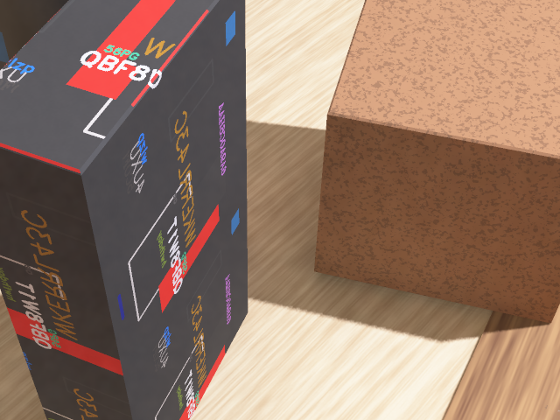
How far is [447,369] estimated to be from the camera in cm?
36.2

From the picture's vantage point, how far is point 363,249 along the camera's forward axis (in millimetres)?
371

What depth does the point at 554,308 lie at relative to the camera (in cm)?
36.7

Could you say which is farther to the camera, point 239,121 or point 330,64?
point 330,64

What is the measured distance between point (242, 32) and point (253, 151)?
0.178 m

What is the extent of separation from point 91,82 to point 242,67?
2.74 inches

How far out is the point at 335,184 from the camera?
1.136 ft

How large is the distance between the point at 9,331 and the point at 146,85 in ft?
0.627

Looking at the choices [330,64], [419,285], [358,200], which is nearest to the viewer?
[358,200]

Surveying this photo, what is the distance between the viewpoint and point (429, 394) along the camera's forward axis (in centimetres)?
35.5

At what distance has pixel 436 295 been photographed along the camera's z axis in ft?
1.249

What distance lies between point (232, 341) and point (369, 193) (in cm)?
8.5

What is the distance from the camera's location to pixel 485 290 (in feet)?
1.213

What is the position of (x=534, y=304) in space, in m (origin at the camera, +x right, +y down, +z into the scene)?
(0.105, 0.039, 0.368)

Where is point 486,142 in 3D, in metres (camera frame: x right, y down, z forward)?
(0.072, -0.024, 0.312)

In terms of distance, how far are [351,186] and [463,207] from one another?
0.043m

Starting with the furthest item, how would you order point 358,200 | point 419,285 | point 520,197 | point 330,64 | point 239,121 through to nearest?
point 330,64 > point 419,285 > point 358,200 > point 520,197 > point 239,121

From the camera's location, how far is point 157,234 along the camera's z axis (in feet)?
0.824

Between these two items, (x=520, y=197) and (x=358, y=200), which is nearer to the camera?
(x=520, y=197)

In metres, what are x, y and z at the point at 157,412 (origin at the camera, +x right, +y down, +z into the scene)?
(-0.042, 0.068, 0.302)

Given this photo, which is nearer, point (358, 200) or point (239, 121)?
point (239, 121)

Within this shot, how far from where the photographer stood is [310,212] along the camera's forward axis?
0.417 metres

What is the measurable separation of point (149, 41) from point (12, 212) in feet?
0.180
